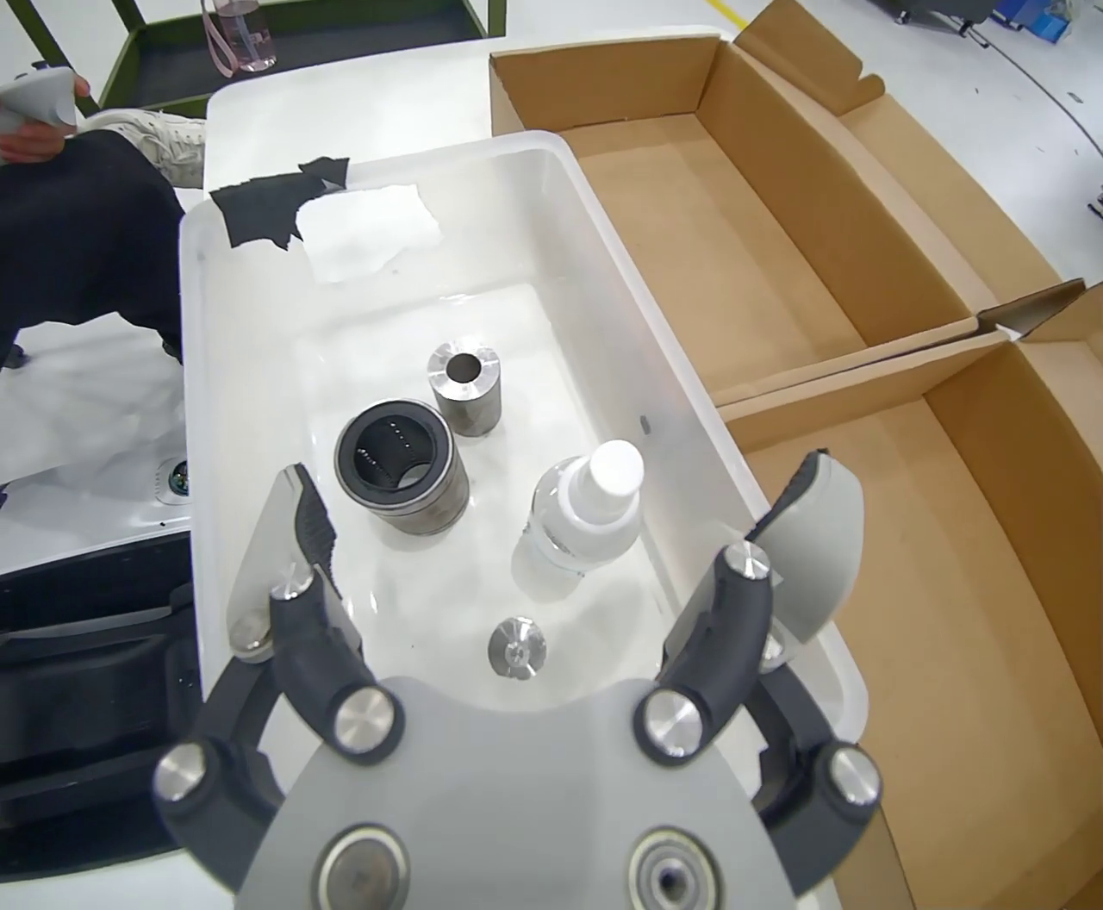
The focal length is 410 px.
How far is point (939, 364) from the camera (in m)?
0.22
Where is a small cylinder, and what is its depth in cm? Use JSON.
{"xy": [465, 370], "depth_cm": 22.2}
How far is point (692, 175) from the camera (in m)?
0.35
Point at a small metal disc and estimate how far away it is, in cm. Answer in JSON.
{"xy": [519, 649], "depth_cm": 17.1}
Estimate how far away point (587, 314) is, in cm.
23.6
